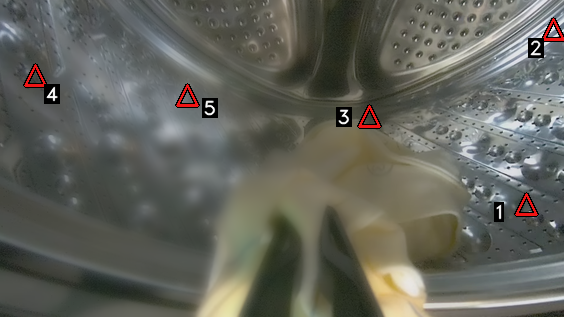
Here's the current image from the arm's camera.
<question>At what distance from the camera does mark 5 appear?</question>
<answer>283 mm</answer>
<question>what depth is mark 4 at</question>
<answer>194 mm</answer>
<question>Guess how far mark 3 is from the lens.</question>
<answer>310 mm</answer>
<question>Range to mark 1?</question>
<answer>193 mm</answer>
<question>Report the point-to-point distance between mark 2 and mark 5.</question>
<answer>325 mm</answer>
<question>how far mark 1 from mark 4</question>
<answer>338 mm</answer>
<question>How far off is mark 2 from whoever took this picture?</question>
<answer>227 mm</answer>
